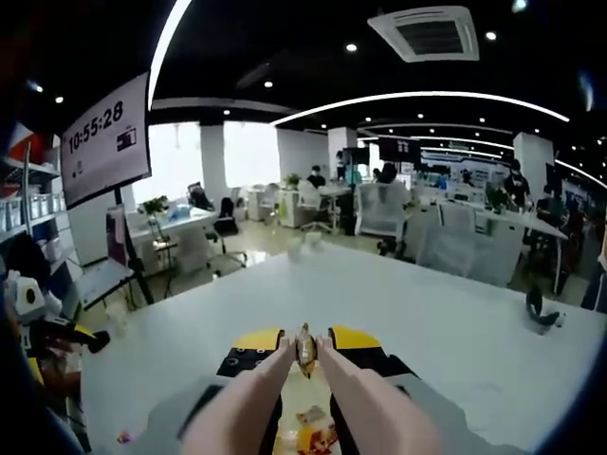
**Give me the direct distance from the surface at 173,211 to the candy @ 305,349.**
2.56 metres

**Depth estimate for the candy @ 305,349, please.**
0.11 metres

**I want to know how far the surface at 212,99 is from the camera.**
2.84 metres

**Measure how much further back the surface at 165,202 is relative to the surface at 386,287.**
1.60 metres

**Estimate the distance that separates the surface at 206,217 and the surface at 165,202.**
0.90 metres

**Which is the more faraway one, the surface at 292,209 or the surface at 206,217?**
The surface at 292,209

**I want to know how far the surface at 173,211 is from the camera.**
2.05 metres

